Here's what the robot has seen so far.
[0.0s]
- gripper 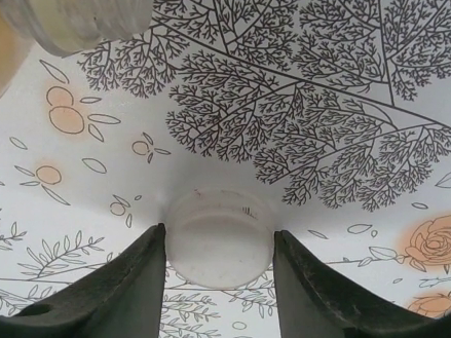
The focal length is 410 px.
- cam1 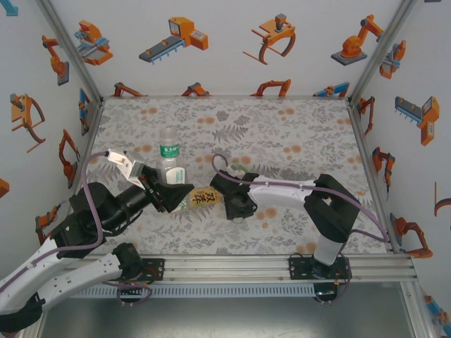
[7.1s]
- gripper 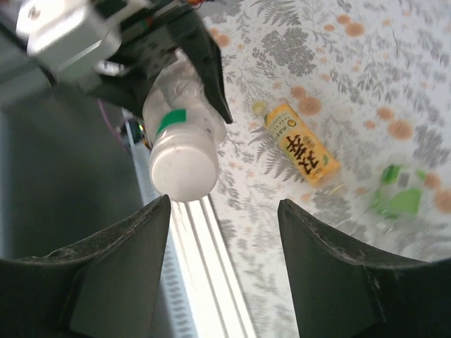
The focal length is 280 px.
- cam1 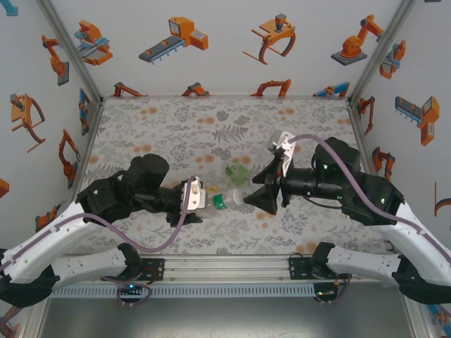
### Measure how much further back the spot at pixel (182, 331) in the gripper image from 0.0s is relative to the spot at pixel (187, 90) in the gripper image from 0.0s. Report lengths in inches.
By about 2.6 inches.

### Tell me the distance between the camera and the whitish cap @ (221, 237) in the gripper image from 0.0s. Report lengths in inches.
About 5.3 inches.

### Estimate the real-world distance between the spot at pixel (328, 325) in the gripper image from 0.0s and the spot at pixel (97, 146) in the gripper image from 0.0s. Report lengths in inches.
My estimate is 3.7 inches.

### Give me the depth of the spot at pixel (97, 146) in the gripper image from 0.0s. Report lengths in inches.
Looks like 5.3 inches.

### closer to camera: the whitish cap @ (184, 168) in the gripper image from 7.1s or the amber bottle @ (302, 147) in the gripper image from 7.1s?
Pretty sure it's the whitish cap.

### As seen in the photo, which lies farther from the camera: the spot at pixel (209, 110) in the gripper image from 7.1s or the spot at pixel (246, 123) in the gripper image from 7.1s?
I think the spot at pixel (246, 123) in the gripper image from 7.1s.

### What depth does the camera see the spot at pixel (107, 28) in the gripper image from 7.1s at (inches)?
About 5.6 inches.

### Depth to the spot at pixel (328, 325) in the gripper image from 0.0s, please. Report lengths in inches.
2.7 inches.

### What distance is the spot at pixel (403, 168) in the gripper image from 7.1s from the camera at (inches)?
Roughly 17.1 inches.

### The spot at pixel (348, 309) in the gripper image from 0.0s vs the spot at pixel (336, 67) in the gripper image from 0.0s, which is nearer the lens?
the spot at pixel (348, 309) in the gripper image from 0.0s

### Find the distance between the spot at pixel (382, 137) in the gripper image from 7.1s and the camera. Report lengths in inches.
It's about 20.3 inches away.

